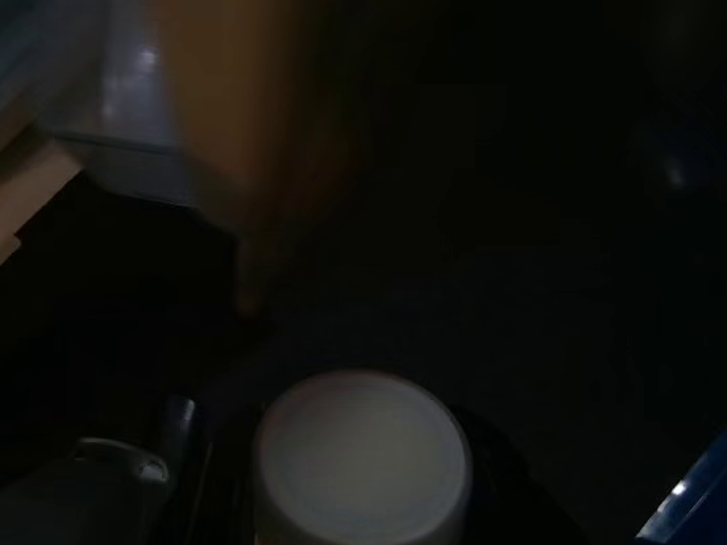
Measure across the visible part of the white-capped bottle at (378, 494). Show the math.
True size ~ 3.0 cm
Edges: (256, 494), (469, 494)
Apparent size = 469 - 256 = 213 px
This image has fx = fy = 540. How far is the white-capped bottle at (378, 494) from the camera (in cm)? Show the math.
Depth = focal length * true size / apparent size = 540 * 3.0 / 213 = 7.6 cm
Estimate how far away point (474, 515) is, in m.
0.077
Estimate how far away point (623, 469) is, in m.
0.584
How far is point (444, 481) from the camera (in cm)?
7.5
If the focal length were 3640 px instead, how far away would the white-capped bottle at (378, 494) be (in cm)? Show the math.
Depth = focal length * true size / apparent size = 3640 * 3.0 / 213 = 51.3 cm
